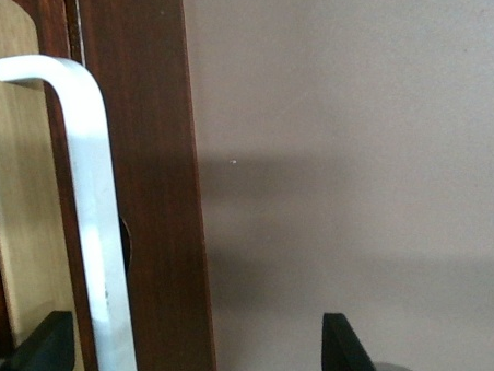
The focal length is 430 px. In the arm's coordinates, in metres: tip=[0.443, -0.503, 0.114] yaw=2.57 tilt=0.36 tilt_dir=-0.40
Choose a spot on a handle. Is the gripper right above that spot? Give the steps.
Handle: at (75, 88)
Spot straight below the gripper: (275, 240)
Offset right in the image ≈ -0.023 m
Offset up in the image ≈ 0.093 m
Image right, in the arm's axes = (cos(yaw), sin(yaw)) = (cos(2.57), sin(2.57)) = (-0.841, 0.541)
Image up, in the arm's axes = (-sin(yaw), cos(yaw)) = (-0.541, -0.841)
Move = offset right * image right + offset up * image up = -0.023 * (-0.841, 0.541) + 0.093 * (-0.541, -0.841) = (-0.031, -0.091) m
New position = tip + move = (0.443, -0.503) + (-0.031, -0.091) = (0.412, -0.594) m
Length of the move = sqrt((-0.031)^2 + (-0.091)^2) = 0.096 m
Lined up (within 0.02 m)? 0.096 >= 0.02, so no
